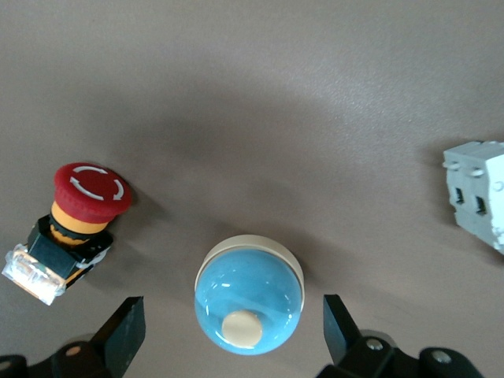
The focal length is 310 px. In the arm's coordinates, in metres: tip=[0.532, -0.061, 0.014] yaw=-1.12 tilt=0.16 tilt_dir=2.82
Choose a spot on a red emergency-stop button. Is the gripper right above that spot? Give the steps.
Red emergency-stop button: at (91, 193)
Where the gripper would land: (233, 301)
Offset right in the image ≈ -0.068 m
Offset up in the image ≈ 0.061 m
Image right, in the arm's axes = (cos(yaw), sin(yaw)) = (cos(-1.12), sin(-1.12)) = (0.436, -0.900)
Image up, in the arm's axes = (-sin(yaw), cos(yaw)) = (0.900, 0.436)
Move = offset right × image right + offset up × image up = -0.068 × (0.436, -0.900) + 0.061 × (0.900, 0.436) = (0.025, 0.088) m
Target = tip + move = (0.532, -0.061) + (0.025, 0.088) = (0.557, 0.027) m
Distance to move = √(0.025² + 0.088²) = 0.091 m
Lined up (within 0.02 m)? 0.091 ≥ 0.02, so no
